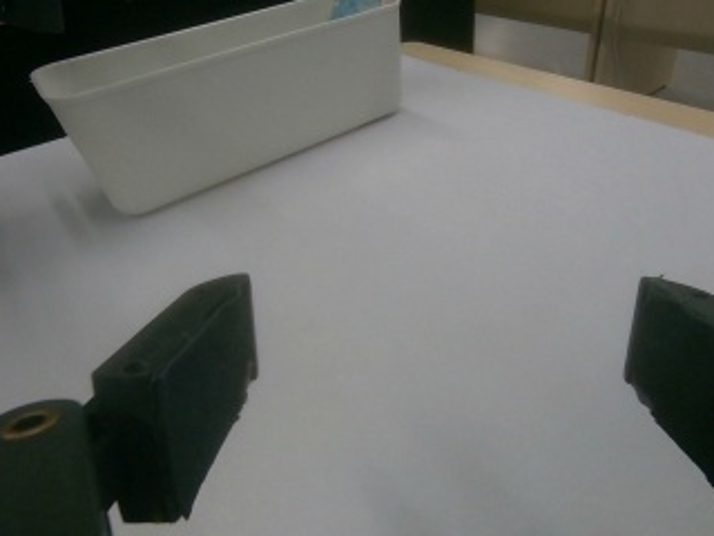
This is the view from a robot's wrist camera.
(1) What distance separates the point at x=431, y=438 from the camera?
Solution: 201 millimeters
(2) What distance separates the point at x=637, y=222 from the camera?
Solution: 287 millimeters
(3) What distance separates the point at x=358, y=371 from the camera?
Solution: 233 millimeters
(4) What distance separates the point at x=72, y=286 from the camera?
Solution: 318 millimeters
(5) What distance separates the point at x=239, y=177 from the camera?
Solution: 399 millimeters
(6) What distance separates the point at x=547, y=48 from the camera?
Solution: 2406 millimeters
